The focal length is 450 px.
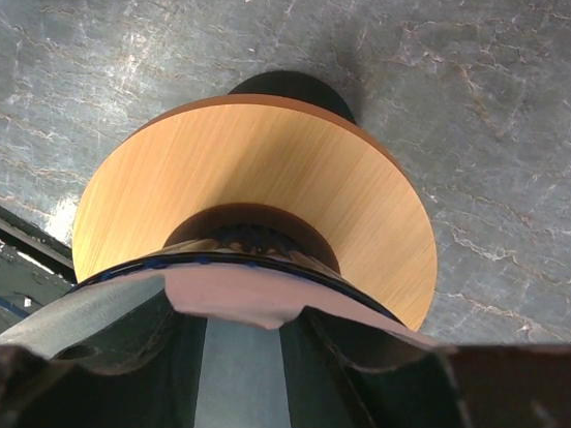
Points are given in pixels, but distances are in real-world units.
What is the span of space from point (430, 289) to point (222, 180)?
7.4cm

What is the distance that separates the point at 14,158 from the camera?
0.964 ft

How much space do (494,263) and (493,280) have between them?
0.047 feet

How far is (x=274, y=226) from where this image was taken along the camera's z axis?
0.13 m

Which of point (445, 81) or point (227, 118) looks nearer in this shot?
point (227, 118)

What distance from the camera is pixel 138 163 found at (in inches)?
5.08

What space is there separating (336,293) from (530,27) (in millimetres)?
214

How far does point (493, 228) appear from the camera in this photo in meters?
0.29

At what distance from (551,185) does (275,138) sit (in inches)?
8.75

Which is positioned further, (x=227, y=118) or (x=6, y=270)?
(x=6, y=270)

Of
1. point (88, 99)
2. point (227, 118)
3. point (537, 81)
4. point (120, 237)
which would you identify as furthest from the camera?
point (88, 99)

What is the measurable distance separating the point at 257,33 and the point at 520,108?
15.2 centimetres

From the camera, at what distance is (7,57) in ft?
0.86

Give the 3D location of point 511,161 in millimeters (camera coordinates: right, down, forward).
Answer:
(131, -31, 272)

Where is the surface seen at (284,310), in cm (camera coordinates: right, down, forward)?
(0.0, 2.0, 9.4)

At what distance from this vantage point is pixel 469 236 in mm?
296

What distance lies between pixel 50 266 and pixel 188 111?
0.28 meters

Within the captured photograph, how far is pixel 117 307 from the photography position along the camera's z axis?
0.299 feet

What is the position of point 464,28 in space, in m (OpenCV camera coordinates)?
(0.093, -0.097, 0.241)

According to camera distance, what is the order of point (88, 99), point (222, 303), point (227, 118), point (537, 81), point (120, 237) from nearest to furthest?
point (222, 303), point (227, 118), point (120, 237), point (537, 81), point (88, 99)

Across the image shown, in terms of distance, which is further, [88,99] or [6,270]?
[6,270]

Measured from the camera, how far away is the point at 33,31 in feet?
0.83

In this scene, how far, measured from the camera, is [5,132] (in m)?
0.29
